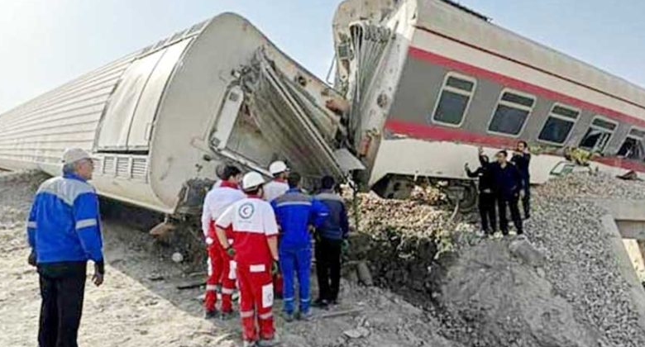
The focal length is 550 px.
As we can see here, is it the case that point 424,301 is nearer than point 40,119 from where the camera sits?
Yes

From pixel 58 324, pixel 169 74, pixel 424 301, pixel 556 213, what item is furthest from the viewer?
pixel 556 213

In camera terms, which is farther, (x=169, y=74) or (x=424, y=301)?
(x=424, y=301)

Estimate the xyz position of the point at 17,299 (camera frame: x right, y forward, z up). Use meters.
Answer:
(-3.35, 6.11, -1.39)

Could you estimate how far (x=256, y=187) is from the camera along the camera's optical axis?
484cm

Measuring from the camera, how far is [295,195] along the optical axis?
5.42 m

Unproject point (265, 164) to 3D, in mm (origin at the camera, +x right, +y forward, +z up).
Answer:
(-694, 6722, 108)

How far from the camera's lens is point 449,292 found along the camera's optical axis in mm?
7261

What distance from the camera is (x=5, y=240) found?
340 inches

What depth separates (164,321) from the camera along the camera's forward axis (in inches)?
211

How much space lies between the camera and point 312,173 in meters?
7.14

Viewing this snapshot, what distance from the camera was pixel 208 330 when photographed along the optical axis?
508cm

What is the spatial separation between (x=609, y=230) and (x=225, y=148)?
682cm

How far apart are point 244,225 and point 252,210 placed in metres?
0.15

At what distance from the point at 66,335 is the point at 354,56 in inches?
220

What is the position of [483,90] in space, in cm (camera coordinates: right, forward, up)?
(252, 846, 130)

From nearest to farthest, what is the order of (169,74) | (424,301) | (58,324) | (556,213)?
1. (58,324)
2. (169,74)
3. (424,301)
4. (556,213)

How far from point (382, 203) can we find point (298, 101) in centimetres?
317

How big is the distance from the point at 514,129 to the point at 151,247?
6.32m

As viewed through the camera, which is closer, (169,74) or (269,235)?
(269,235)

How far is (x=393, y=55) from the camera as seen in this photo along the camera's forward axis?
7529mm

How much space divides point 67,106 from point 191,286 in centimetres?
459

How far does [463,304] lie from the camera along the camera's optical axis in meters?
7.08
